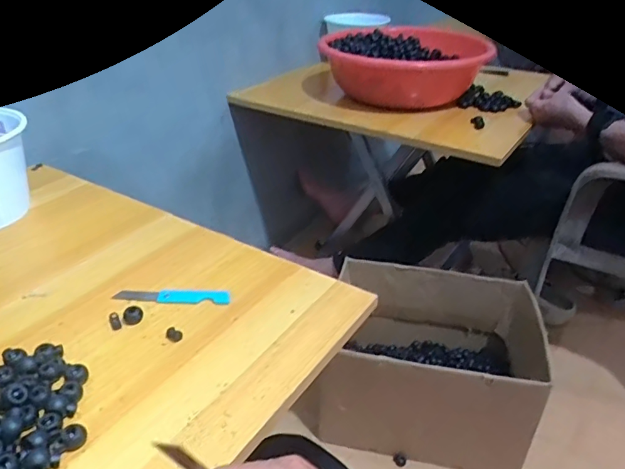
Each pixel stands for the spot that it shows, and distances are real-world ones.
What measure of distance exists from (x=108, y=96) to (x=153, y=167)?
179 millimetres

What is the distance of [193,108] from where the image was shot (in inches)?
40.06

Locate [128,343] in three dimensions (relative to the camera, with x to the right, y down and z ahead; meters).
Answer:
(-0.168, 0.099, 0.456)

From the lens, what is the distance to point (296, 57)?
48.97 inches

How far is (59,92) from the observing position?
79.8 cm

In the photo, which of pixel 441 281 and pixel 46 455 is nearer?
pixel 46 455

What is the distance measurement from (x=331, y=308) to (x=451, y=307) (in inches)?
23.77

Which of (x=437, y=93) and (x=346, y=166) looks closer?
(x=437, y=93)

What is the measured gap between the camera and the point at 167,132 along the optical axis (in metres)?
1.001

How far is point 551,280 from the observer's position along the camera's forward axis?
4.177 feet

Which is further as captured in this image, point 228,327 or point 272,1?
point 272,1

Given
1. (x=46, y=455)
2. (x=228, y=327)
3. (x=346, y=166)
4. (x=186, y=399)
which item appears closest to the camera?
(x=46, y=455)

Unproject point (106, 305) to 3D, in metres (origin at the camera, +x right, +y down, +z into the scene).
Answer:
(-0.204, 0.070, 0.498)

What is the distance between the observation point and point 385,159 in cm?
111.0

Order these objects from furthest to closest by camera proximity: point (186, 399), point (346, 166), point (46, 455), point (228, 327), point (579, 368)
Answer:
1. point (346, 166)
2. point (579, 368)
3. point (228, 327)
4. point (186, 399)
5. point (46, 455)

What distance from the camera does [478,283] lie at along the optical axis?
949 millimetres

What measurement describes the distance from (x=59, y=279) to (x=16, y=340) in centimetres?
9.6

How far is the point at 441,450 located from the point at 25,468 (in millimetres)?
710

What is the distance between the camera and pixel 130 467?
349mm

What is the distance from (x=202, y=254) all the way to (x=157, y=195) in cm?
51.8

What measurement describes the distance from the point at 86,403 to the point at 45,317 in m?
0.124

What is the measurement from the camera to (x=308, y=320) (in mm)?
474

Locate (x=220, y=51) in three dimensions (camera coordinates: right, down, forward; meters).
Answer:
(-0.186, -0.370, 1.012)
